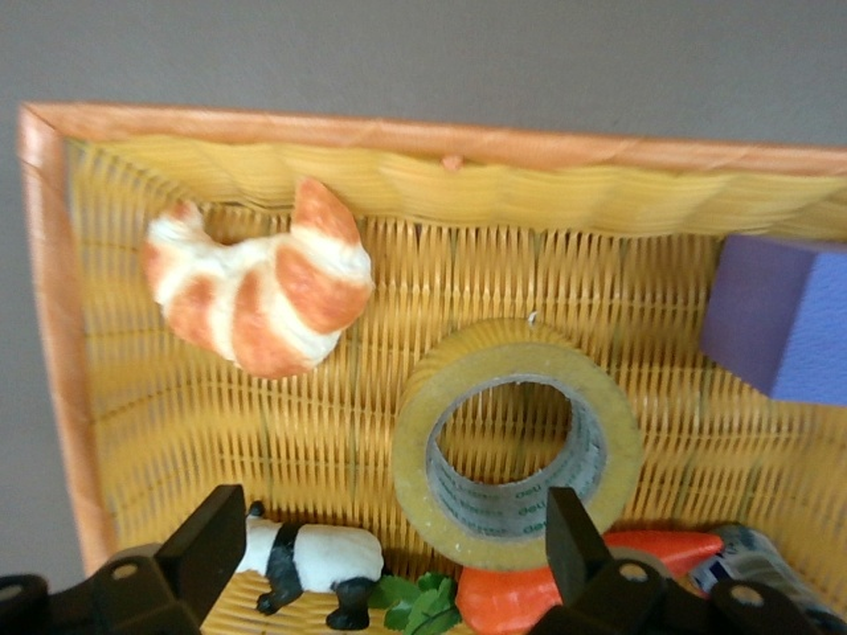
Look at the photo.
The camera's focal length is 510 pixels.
Which of the gripper's sides, right or left, faces away from the croissant from the wrist camera's view?
right
Is the croissant in the direction the gripper goes when it moves right in the camera image?
no
To centre the basket at (589,234) in the photo, should the camera be panned left or right?
right
